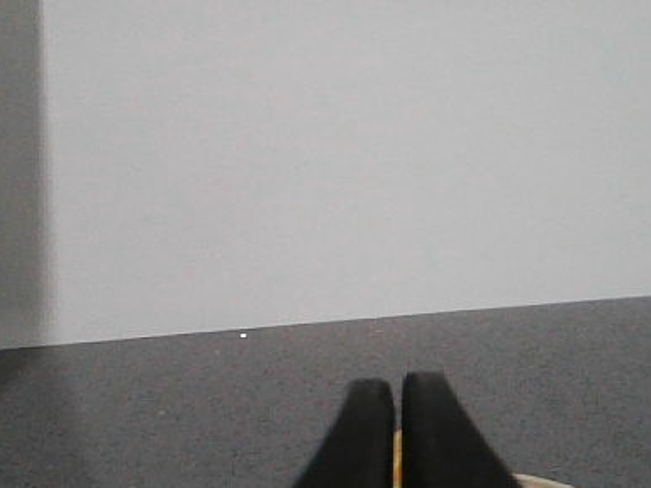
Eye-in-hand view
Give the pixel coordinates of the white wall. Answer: x=461, y=72
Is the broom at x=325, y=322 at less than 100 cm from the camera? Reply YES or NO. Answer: I can't answer that: there isn't a broom in the photo.
